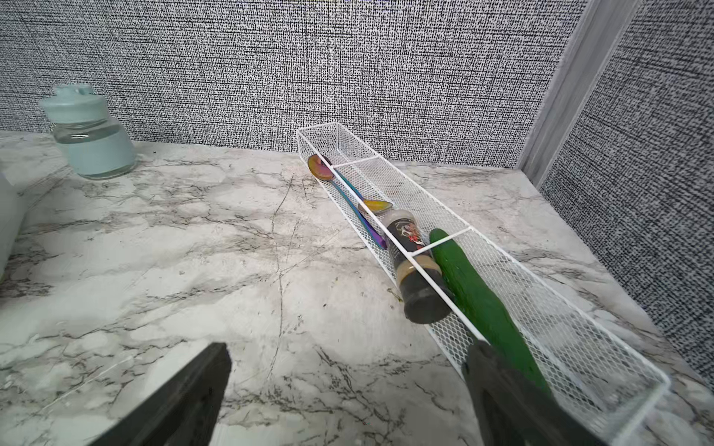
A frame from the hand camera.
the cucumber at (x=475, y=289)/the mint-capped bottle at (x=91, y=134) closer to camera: the cucumber
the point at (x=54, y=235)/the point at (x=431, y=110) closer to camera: the point at (x=54, y=235)
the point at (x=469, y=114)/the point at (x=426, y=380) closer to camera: the point at (x=426, y=380)
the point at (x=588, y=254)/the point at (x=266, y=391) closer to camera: the point at (x=266, y=391)
